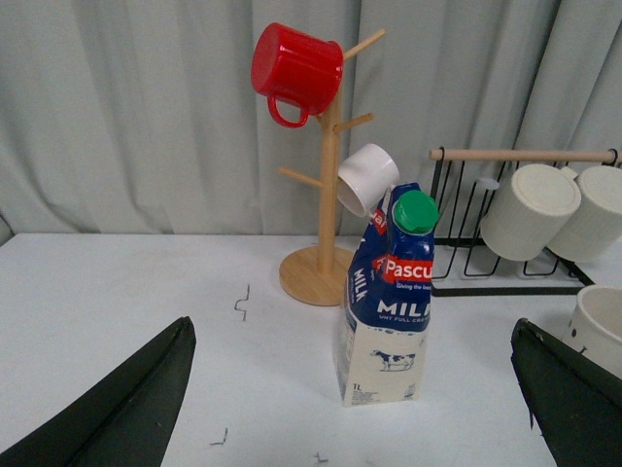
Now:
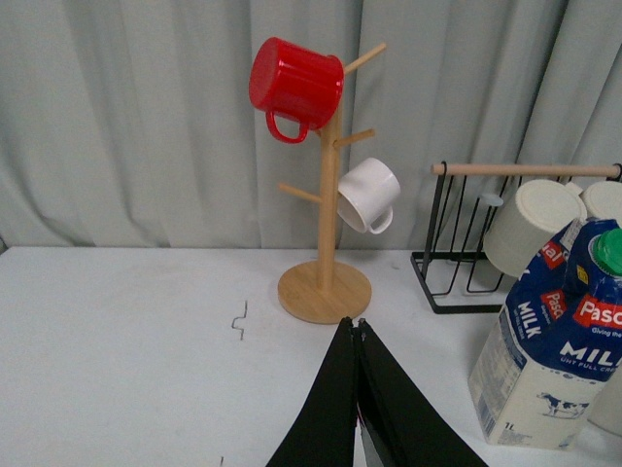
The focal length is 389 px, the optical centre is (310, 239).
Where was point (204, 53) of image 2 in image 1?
[207, 41]
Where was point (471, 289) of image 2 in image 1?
[468, 273]
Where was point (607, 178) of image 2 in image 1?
[603, 163]
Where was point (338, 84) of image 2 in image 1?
[338, 69]
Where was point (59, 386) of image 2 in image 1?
[69, 364]
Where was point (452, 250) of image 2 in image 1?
[450, 236]
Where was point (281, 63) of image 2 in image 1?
[282, 48]
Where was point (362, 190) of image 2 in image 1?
[361, 175]
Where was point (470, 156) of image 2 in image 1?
[469, 142]
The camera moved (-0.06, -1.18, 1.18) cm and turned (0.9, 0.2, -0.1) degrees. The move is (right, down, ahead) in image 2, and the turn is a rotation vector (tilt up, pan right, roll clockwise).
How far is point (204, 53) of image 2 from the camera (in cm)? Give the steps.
In image 1: (207, 41)
Lens distortion: small
With the camera's turn undone = (207, 41) rotated by (-0.9, -0.2, 0.1) degrees = (207, 48)
Parallax in y = 48 - 53 = -5 px, too small to triangulate
Depth by eye ~ 44.5 cm
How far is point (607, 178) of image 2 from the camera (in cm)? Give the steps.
In image 1: (603, 163)
Lens distortion: small
With the camera's turn undone = (603, 163) rotated by (-0.9, -0.2, 0.1) degrees = (600, 170)
Parallax in y = 170 - 178 = -8 px, too small to triangulate
Depth by eye ~ 47.9 cm
